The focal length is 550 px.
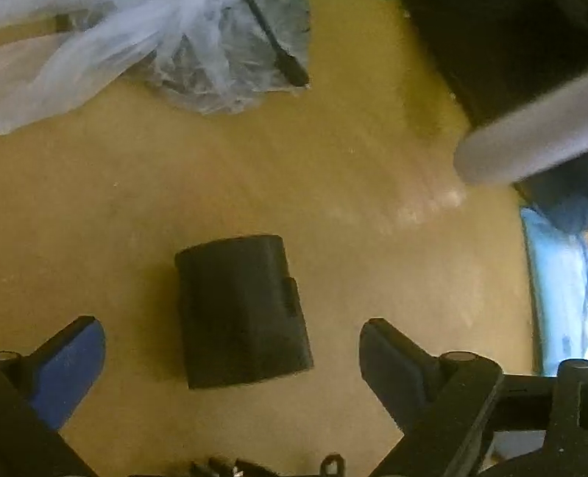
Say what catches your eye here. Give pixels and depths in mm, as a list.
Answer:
- black cylinder (243, 312): 166 mm

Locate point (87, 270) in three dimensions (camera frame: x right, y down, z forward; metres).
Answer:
(-0.069, 0.011, 0.174)

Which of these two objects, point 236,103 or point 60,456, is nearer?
point 60,456

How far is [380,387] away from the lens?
5.14 inches

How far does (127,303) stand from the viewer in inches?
7.12

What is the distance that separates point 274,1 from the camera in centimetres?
22.3

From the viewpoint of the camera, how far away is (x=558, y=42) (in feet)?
0.84

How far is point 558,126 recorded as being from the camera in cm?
22.8

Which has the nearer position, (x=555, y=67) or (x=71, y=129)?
(x=71, y=129)

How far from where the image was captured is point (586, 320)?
1.129 feet

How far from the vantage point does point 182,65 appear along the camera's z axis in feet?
0.64

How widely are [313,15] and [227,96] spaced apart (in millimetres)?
86

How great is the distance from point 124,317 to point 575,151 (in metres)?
0.21

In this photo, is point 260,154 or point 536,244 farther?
point 536,244

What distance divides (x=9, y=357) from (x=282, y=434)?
0.13 meters

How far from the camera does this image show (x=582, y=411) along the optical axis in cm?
8.4

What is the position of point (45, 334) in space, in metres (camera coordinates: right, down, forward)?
(-0.079, 0.032, 0.161)

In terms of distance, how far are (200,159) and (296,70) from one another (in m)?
0.06
